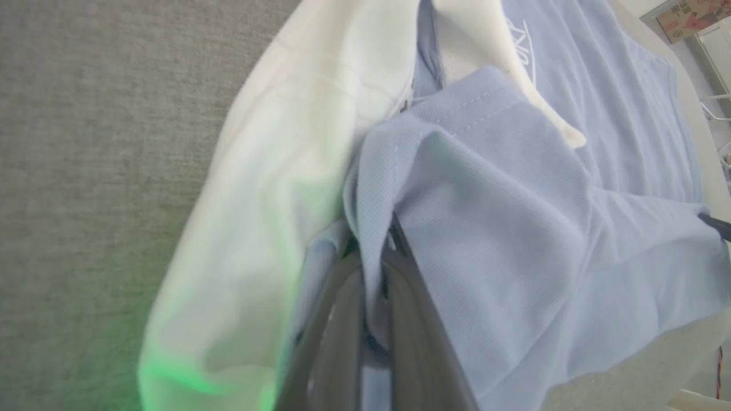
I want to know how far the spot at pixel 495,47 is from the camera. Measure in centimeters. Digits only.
11.8
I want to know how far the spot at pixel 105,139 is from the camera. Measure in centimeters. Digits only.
7.8
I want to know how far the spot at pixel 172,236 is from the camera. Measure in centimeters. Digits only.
8.1
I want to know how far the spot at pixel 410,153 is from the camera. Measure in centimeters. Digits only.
8.6
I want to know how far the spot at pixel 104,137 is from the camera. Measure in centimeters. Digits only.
7.8
